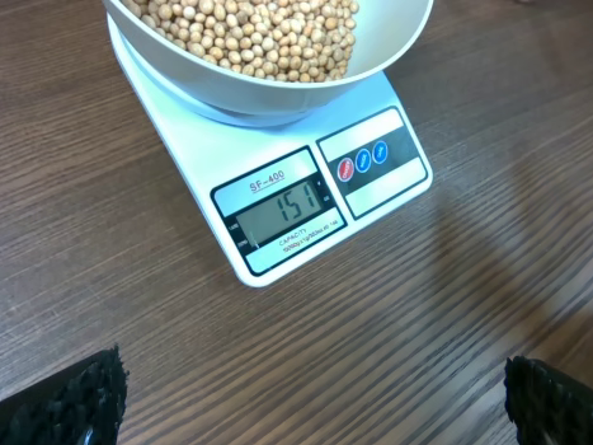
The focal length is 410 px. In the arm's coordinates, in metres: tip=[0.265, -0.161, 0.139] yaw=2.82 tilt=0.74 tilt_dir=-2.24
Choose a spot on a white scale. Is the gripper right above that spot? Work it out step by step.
White scale: pixel (295, 183)
Spot straight below the gripper: (244, 345)
Error right in the image ~ 0.022 m
Error up in the image ~ 0.094 m
Image right, in the arm's axes = (cos(yaw), sin(yaw)) = (cos(2.82), sin(2.82)) = (-0.949, 0.316)
Image up, in the arm's axes = (-sin(yaw), cos(yaw)) = (-0.316, -0.949)
Move = error right * image right + error up * image up = 0.022 * (-0.949, 0.316) + 0.094 * (-0.316, -0.949) = (-0.051, -0.082) m
Target = tip + move = (0.265, -0.161) + (-0.051, -0.082) = (0.214, -0.243) m
Length of the move = sqrt((-0.051)**2 + (-0.082)**2) = 0.097 m
Lined up (within 0.02 m)? 0.097 >= 0.02, so no
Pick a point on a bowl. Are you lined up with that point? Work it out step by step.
Bowl: pixel (391, 19)
Spot straight below the gripper: (244, 345)
Error right in the image ~ 0.060 m
Error up in the image ~ 0.174 m
Image right, in the arm's axes = (cos(yaw), sin(yaw)) = (cos(2.82), sin(2.82)) = (-0.949, 0.316)
Image up, in the arm's axes = (-sin(yaw), cos(yaw)) = (-0.316, -0.949)
Move = error right * image right + error up * image up = 0.060 * (-0.949, 0.316) + 0.174 * (-0.316, -0.949) = (-0.112, -0.146) m
Target = tip + move = (0.265, -0.161) + (-0.112, -0.146) = (0.153, -0.307) m
Length of the move = sqrt((-0.112)**2 + (-0.146)**2) = 0.184 m
Lined up (within 0.02 m)? 0.184 >= 0.02, so no
